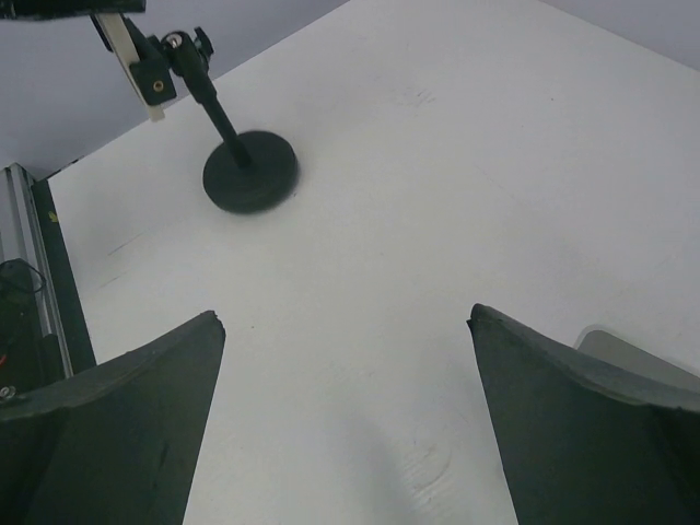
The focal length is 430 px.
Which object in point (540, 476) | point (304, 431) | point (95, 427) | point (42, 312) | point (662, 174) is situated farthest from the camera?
point (42, 312)

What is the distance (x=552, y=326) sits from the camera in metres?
0.36

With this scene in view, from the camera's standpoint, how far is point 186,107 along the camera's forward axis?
24.67 inches

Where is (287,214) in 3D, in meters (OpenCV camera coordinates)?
(-0.072, -0.060, 0.481)

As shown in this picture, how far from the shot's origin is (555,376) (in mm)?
89

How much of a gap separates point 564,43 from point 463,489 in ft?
1.72

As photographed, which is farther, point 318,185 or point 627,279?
point 318,185

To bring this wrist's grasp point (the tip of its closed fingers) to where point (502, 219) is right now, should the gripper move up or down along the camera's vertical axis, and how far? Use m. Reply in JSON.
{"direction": "up", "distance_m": 0.066}

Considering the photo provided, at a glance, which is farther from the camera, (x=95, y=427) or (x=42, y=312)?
(x=42, y=312)

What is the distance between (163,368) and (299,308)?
1.039 feet

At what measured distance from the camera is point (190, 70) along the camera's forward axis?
33.5 centimetres

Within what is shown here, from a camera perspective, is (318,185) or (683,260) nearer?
(683,260)

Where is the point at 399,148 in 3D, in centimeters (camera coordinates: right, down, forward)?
(5.6, -13.9, 49.5)

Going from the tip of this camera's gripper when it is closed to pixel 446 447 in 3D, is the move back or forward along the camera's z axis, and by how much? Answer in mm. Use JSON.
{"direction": "forward", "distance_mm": 181}

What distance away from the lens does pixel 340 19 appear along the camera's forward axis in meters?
0.66

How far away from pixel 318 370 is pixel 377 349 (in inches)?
2.21

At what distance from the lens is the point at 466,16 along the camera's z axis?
59.3cm

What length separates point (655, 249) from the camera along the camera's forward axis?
1.223ft

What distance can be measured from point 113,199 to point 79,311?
161 mm

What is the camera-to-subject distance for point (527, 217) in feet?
1.36

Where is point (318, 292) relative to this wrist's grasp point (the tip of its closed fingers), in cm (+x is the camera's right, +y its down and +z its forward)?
(-3.1, 0.6, 27.3)

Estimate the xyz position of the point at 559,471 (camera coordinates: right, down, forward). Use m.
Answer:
(0.044, 0.043, 0.088)

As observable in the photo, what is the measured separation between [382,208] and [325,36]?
34.7 centimetres

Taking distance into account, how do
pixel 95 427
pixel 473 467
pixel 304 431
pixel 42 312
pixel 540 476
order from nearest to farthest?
1. pixel 95 427
2. pixel 540 476
3. pixel 473 467
4. pixel 304 431
5. pixel 42 312

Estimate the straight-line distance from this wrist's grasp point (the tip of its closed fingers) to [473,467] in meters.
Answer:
0.23

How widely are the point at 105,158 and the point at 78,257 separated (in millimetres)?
171

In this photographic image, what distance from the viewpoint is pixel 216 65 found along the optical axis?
70.9 cm
